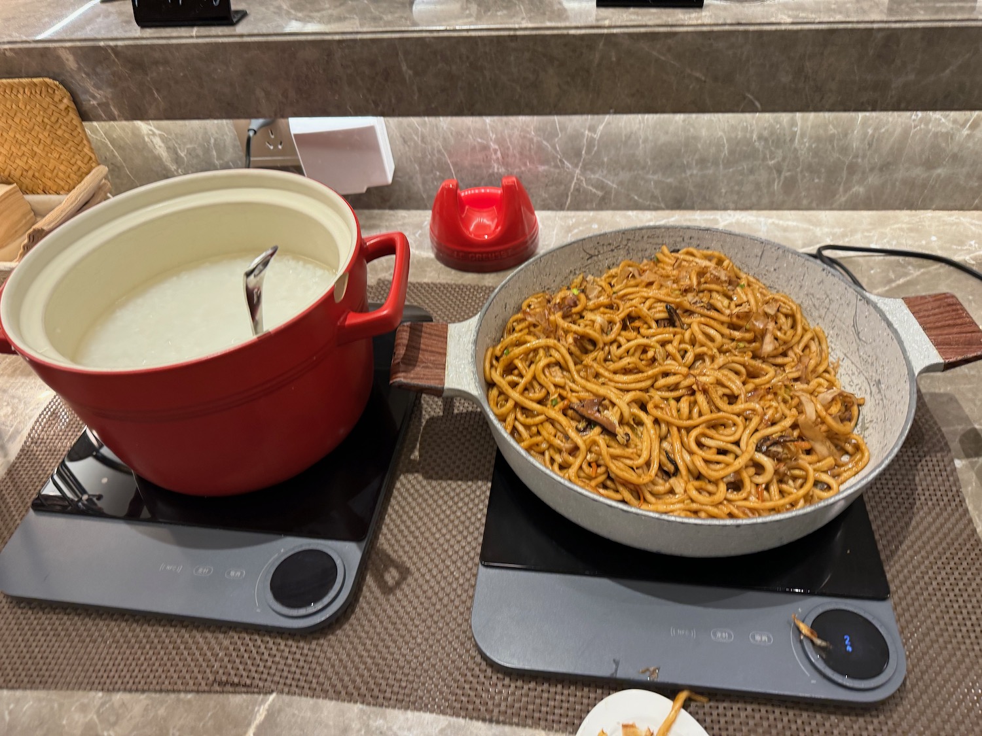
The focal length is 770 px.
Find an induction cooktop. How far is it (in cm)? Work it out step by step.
Pixel: (683, 606)
Opposite edges: (477, 583), (899, 633)
Span in the image = √((899 − 477)² + (633 − 583)²) = 425 px
True span ≈ 29.9 cm
Depth = focal length × true span ÷ span in the image = 770 × 29.9 ÷ 425 = 54.2 cm
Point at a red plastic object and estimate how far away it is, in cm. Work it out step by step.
Pixel: (483, 226)
Opposite edges: (430, 227), (538, 225)
Span in the image = √((538 − 430)² + (227 − 225)²) = 108 px
True span ≈ 11.7 cm
Depth = focal length × true span ÷ span in the image = 770 × 11.7 ÷ 108 = 83.4 cm
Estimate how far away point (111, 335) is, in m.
0.614
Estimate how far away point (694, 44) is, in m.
0.676
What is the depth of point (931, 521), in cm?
58.6
